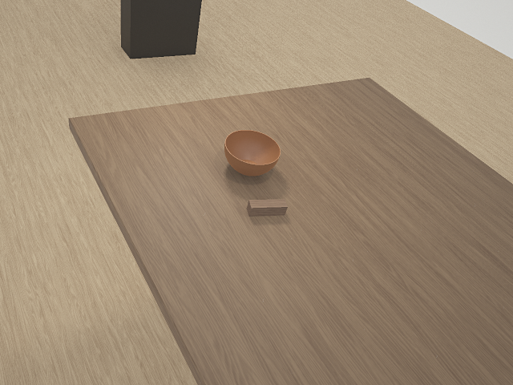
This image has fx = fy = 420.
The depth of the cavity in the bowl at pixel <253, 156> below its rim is 0.057 m.
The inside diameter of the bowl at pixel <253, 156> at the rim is 0.117 m.
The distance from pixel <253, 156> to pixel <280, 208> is 0.172 m.
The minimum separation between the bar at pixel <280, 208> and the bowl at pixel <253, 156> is 0.066 m.
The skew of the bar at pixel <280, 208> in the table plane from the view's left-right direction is 14°.
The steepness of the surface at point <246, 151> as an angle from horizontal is 44°.
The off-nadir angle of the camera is 49°.
